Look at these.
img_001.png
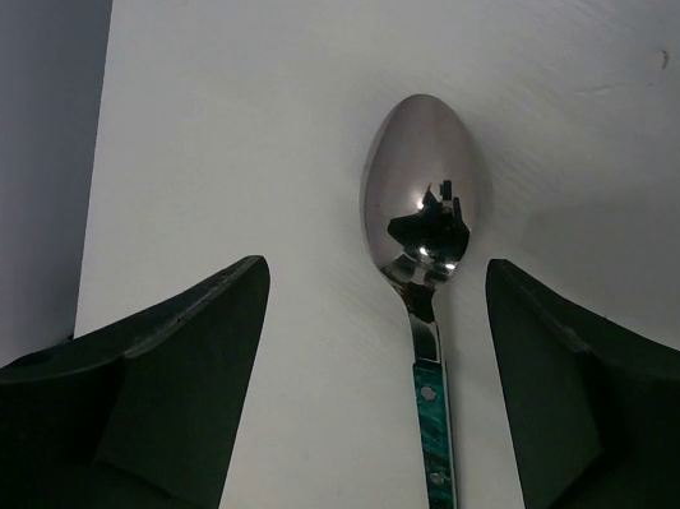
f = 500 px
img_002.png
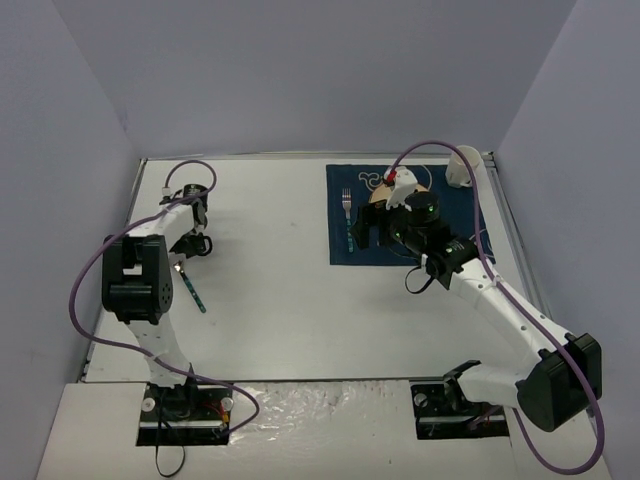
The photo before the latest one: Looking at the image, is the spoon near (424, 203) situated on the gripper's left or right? right
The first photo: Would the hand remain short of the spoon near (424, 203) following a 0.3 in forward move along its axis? yes
